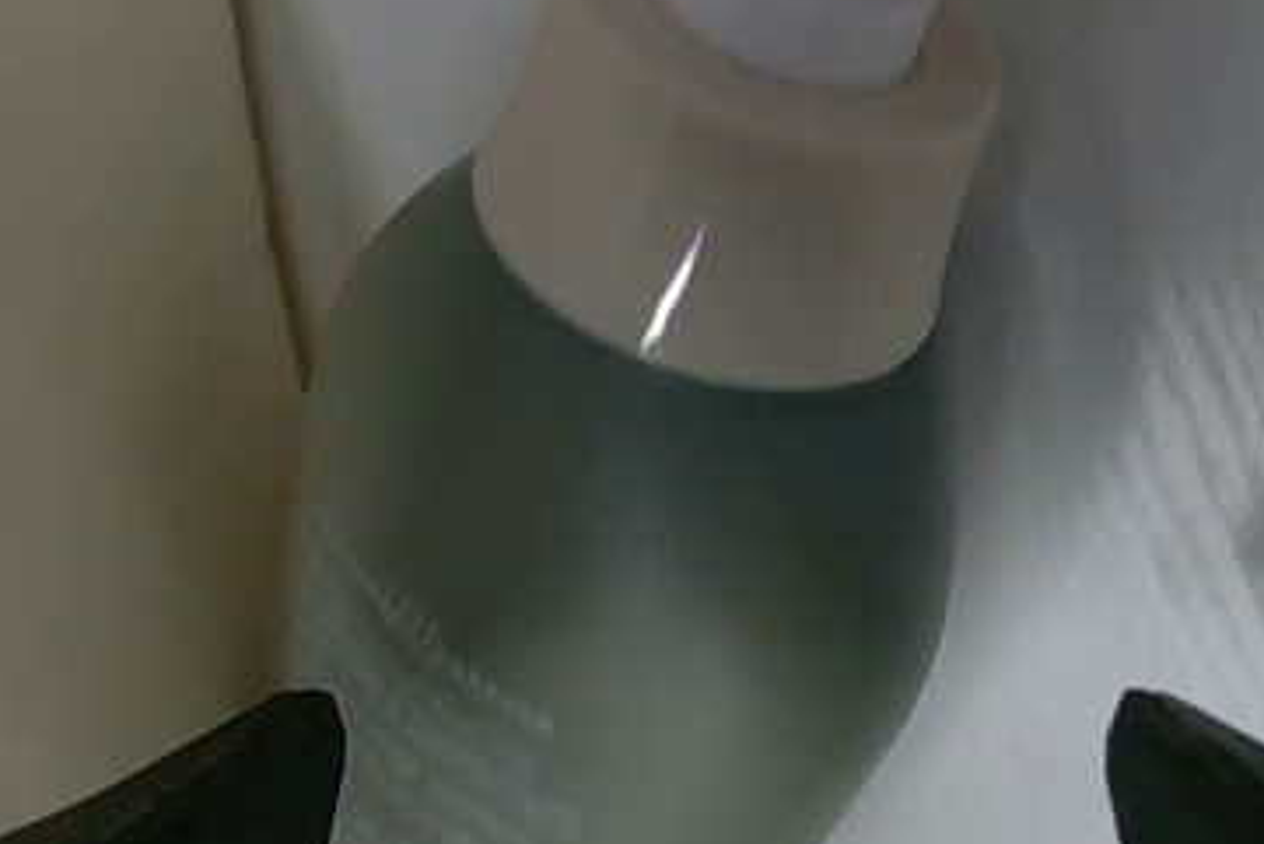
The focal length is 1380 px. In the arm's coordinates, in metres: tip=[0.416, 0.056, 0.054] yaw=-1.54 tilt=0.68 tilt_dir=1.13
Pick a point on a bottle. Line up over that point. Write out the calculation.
Bottle: pixel (624, 530)
Spot straight below the gripper: (719, 726)
Error right in the picture ≈ -0.004 m
Error up in the picture ≈ 0.028 m
Picture right, in the arm's axes = (cos(yaw), sin(yaw)) = (cos(-1.54), sin(-1.54)) = (0.031, -1.000)
Picture up, in the arm's axes = (-sin(yaw), cos(yaw)) = (1.000, 0.031)
Move = error right × picture right + error up × picture up = -0.004 × (0.031, -1.000) + 0.028 × (1.000, 0.031) = (0.028, 0.005) m
Goal = tip + move = (0.416, 0.056) + (0.028, 0.005) = (0.444, 0.061) m
Length of the move = √(0.028² + 0.005²) = 0.028 m
Lined up before the move (within 0.02 m)? 0.028 ≥ 0.02, so no
